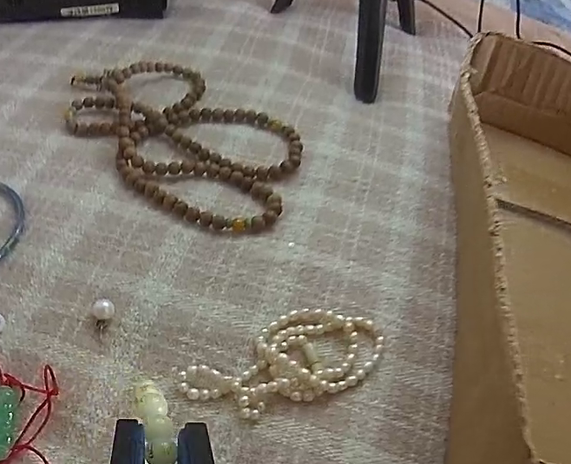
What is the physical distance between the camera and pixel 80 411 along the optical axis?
175mm

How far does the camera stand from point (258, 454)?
176 millimetres

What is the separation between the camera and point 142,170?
10.24 inches

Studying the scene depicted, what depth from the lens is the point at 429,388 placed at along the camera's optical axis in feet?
0.666

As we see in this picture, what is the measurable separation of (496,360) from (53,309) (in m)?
0.168

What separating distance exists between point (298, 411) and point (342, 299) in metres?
0.055

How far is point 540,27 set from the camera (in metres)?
0.506

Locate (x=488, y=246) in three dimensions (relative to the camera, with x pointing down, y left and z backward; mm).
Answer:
(3, -72, -178)

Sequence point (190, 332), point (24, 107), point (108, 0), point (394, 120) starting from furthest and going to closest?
point (108, 0) > point (394, 120) > point (24, 107) > point (190, 332)

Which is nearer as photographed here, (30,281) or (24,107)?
(30,281)

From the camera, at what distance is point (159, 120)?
0.926 feet

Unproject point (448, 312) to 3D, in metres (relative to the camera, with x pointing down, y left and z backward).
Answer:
(0.033, -0.074, -0.229)

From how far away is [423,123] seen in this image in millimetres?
330

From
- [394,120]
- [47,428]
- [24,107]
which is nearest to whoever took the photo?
[47,428]

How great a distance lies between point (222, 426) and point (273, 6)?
35.4 centimetres

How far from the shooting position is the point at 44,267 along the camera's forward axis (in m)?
0.215

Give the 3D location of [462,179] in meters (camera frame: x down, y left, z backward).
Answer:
(-0.027, -0.088, -0.252)

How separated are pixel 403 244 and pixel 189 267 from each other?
102 millimetres

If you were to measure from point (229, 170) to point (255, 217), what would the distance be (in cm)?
3.6

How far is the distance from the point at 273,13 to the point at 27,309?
316 millimetres

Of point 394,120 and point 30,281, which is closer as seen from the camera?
point 30,281

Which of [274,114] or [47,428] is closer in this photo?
[47,428]

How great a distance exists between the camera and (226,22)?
0.392 m
